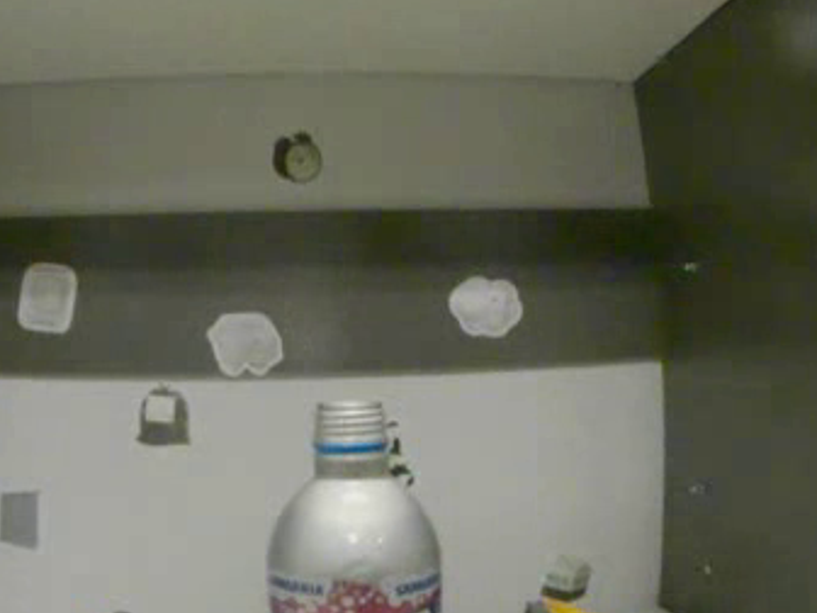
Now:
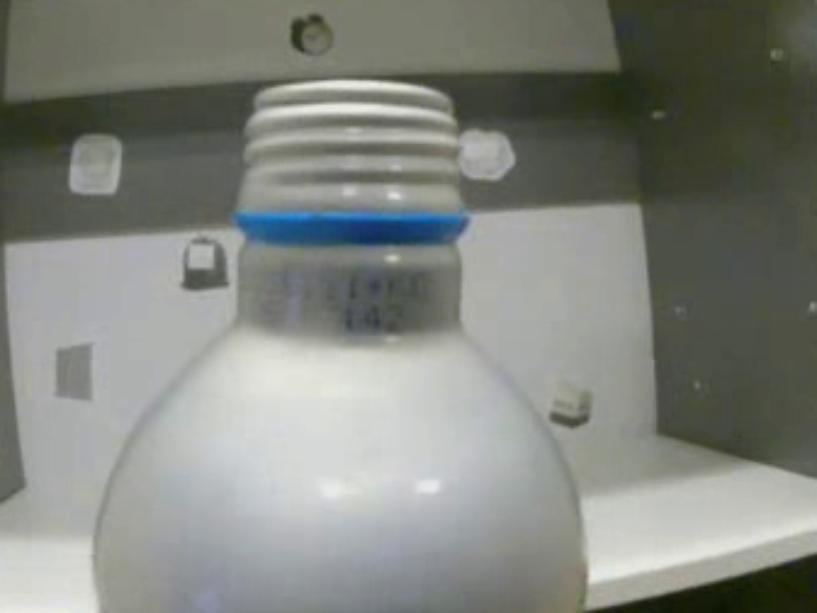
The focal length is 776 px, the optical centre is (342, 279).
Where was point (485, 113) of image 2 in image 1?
[490, 256]
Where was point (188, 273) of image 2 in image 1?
[146, 426]
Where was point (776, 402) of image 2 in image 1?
[794, 598]
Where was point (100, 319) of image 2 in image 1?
[50, 467]
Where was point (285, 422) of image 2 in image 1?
moved
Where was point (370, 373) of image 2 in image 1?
moved
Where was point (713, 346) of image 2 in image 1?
[729, 530]
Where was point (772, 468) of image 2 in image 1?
out of view
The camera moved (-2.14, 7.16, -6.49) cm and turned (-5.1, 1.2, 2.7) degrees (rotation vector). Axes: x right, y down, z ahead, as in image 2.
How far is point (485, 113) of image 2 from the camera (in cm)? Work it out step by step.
In image 1: (490, 256)
Lens distortion: too large to triangulate
Depth ≈ 55.9 cm
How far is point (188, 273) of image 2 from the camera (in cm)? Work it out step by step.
In image 1: (146, 426)
Lens distortion: too large to triangulate
Depth ≈ 53.3 cm
